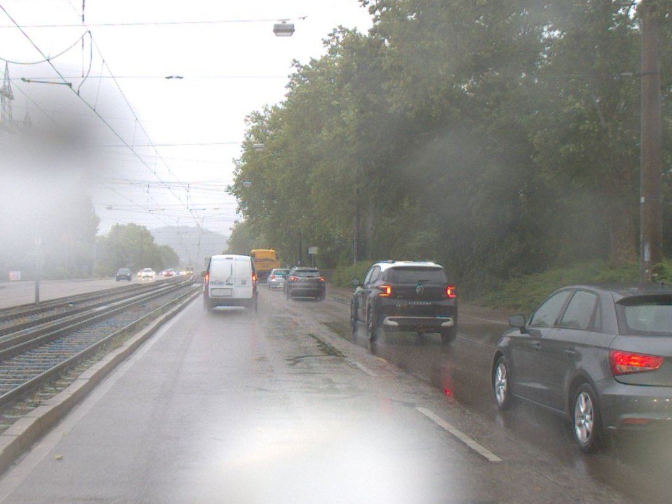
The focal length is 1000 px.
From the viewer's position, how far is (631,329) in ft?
26.4

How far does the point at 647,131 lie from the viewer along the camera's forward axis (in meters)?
23.8

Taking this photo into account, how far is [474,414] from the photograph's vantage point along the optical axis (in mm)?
10539

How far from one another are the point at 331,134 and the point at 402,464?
178ft

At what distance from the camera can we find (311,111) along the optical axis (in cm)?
6427

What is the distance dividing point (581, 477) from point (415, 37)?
63.0 feet

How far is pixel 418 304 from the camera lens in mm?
19604

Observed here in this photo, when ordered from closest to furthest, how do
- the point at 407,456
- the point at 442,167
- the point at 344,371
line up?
the point at 407,456 < the point at 344,371 < the point at 442,167

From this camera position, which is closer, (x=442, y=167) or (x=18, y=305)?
(x=18, y=305)

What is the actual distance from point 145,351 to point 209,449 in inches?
347

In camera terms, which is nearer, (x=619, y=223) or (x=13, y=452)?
(x=13, y=452)

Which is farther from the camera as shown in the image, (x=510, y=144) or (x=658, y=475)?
(x=510, y=144)

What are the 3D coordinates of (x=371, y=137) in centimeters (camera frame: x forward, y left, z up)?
(3908, -133, 425)

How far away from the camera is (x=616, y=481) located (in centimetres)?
777

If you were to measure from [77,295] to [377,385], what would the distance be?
135 feet

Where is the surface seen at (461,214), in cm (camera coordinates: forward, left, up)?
(3921, -481, 140)

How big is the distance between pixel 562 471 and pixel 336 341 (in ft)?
39.8

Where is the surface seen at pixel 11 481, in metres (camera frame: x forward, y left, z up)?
(6.58, 2.18, -1.48)

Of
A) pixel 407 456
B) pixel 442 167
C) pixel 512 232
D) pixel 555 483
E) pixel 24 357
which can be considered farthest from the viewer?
pixel 442 167

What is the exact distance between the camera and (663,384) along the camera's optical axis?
7852mm

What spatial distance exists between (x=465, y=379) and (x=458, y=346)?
69 centimetres

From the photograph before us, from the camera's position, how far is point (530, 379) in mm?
10237

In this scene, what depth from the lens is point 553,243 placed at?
111ft
